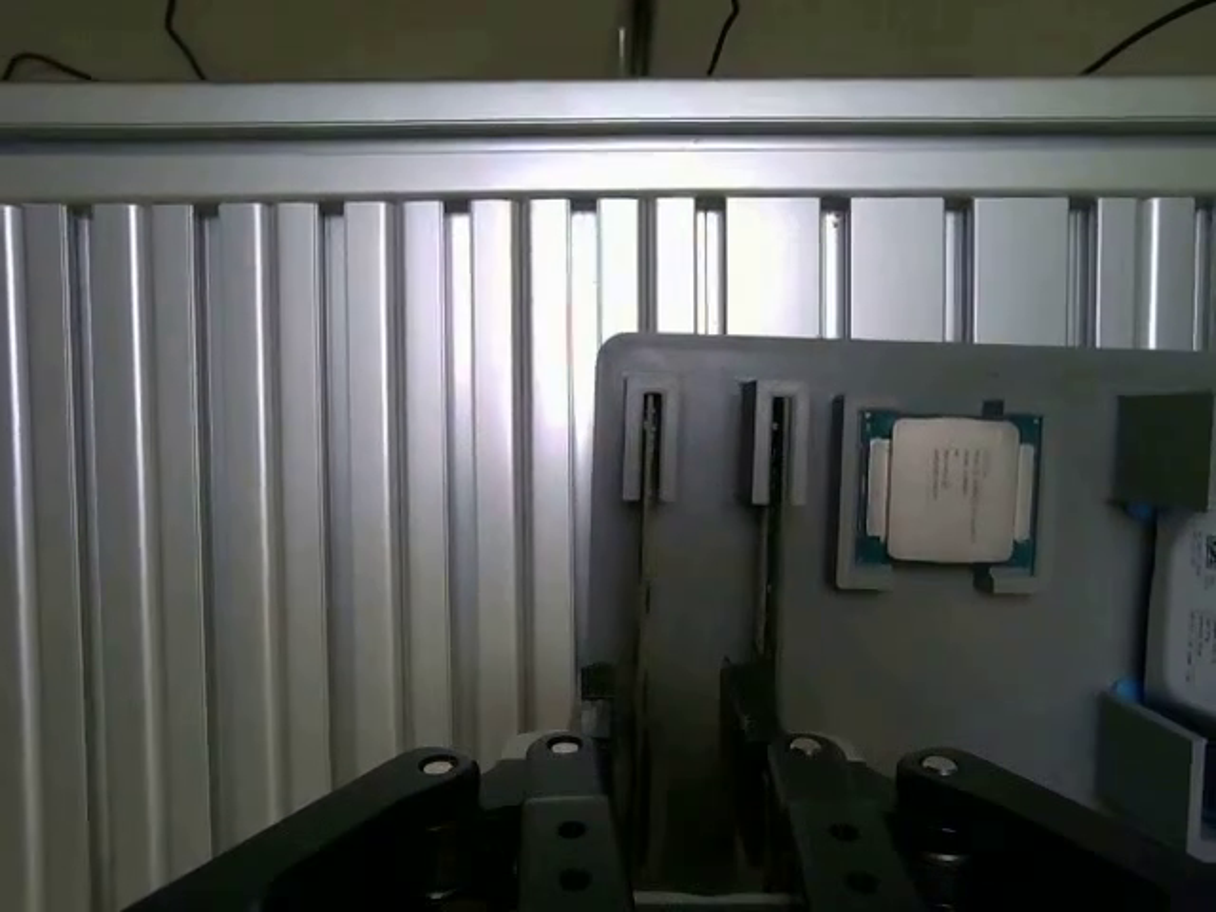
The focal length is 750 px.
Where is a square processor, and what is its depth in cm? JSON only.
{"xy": [947, 493], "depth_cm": 21.7}
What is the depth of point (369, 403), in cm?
23.9
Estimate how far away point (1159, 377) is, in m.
0.230
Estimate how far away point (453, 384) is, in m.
0.240
